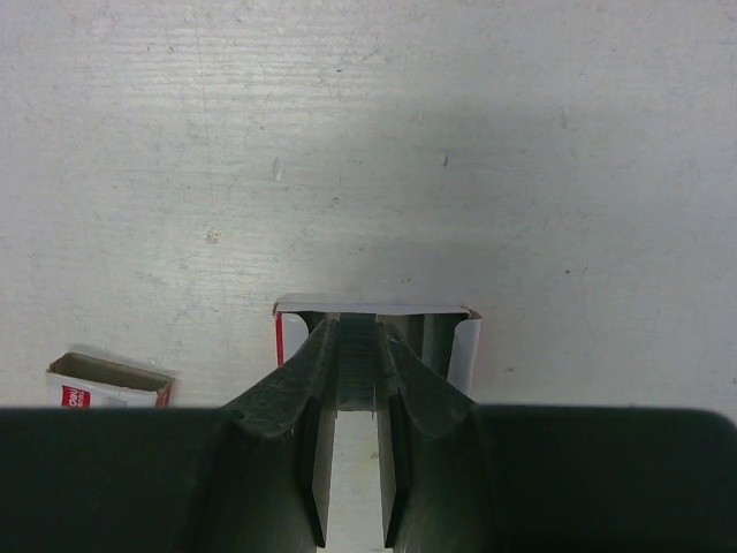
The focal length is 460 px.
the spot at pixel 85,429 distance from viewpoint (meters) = 0.033
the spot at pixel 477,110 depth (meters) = 0.141
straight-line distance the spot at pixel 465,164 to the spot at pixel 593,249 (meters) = 0.054
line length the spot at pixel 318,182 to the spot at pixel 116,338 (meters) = 0.094
